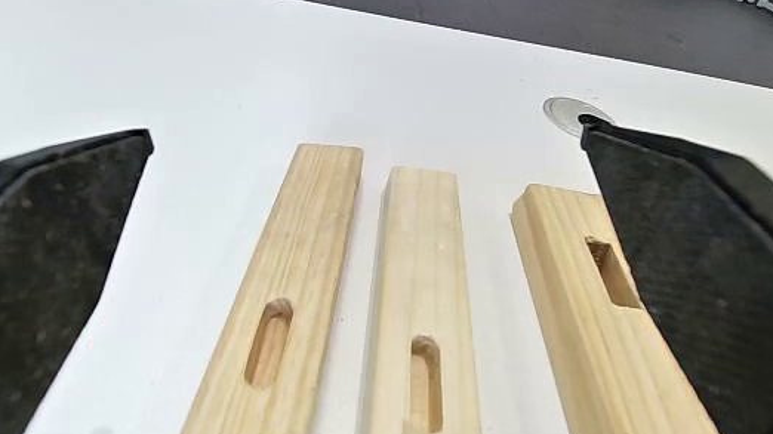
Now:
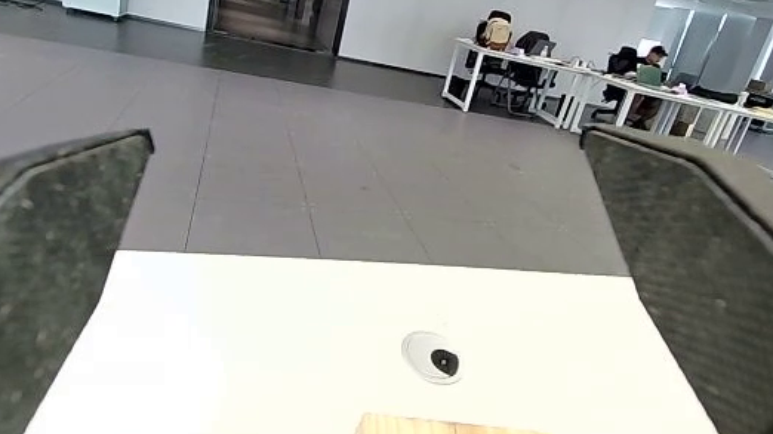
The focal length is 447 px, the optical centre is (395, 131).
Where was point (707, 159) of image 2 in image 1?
on the gripper
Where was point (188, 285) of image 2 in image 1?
[320, 23]
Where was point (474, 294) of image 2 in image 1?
[633, 83]
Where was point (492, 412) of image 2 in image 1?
hidden
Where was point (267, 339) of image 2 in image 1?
[397, 74]
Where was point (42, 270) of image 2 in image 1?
on the gripper
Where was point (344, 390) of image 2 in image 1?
[478, 123]
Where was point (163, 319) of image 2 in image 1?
[296, 41]
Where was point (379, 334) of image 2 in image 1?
[518, 92]
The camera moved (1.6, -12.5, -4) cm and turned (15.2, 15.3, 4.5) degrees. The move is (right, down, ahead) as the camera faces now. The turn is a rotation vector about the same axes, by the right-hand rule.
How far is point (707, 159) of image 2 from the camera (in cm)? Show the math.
In image 1: it moves with the camera, so can't triangulate
Estimated depth: about 6.6 cm
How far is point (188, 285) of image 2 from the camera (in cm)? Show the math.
In image 1: (320, 23)
Lens distortion: small
Without the rotation = (320, 23) rotated by (-15.2, -15.3, -4.5) degrees = (187, 152)
Shift in y = 152 - 285 = -133 px
Pixels from centre = 152 - 131 = 21 px
Depth = (focal length * move down - pixels from centre * move ahead) / shift = (447 * (-12.5) - 21 * (-4)) / (-133) = (-5587.5 - (-84)) / (-133) = -5503.5 / (-133) = 41.4 cm
